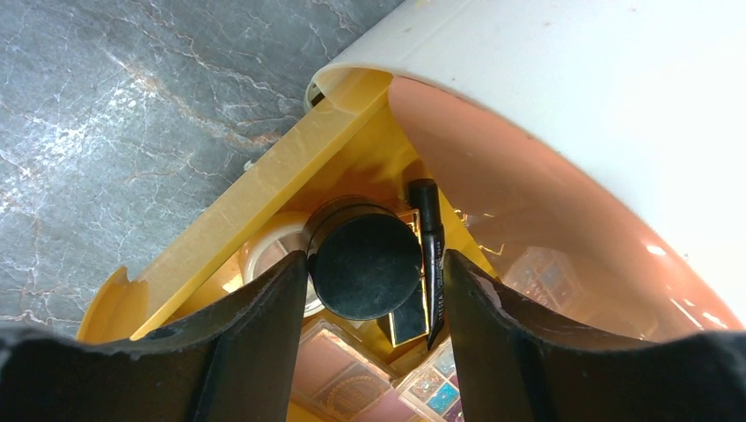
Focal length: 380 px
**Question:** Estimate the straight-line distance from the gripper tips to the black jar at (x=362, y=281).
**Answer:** about 1.1 cm

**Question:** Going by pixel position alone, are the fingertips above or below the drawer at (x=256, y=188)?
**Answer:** below

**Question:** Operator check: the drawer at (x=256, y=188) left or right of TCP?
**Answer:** left

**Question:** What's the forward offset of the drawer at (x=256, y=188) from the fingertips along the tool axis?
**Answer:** about 1.1 cm

